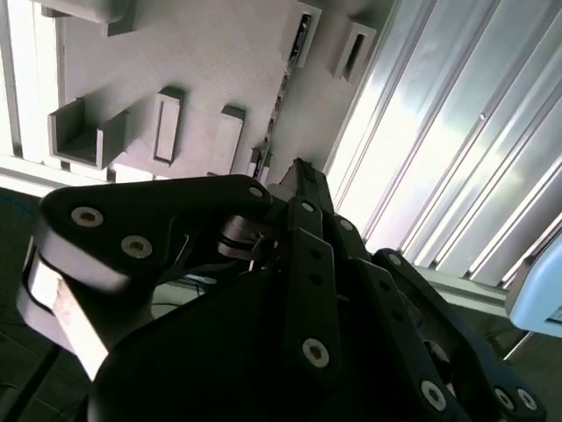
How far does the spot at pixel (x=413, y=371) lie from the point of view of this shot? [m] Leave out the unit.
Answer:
0.070
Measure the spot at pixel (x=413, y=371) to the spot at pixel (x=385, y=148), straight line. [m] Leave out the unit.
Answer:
0.236
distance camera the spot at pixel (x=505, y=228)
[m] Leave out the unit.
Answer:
0.320
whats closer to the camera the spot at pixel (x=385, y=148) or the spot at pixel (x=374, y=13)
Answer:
spot at pixel (x=374, y=13)
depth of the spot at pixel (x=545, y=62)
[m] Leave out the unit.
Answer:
0.244
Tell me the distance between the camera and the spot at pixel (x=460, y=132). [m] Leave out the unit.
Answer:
0.274
